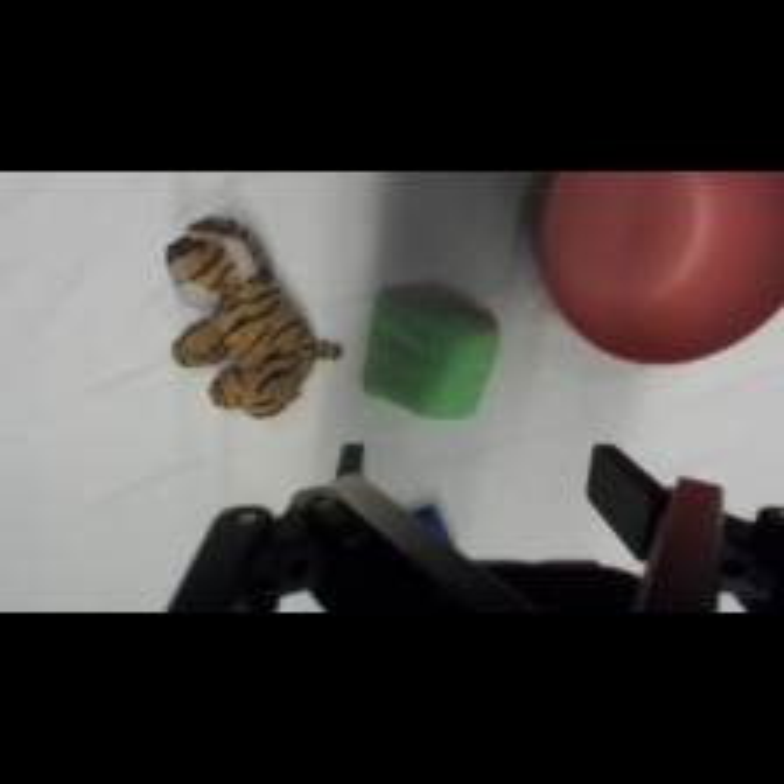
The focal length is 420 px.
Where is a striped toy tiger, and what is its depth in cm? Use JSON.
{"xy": [218, 264], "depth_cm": 27.0}
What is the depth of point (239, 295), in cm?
27.6
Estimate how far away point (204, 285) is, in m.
0.27
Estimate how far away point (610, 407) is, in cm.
35.4
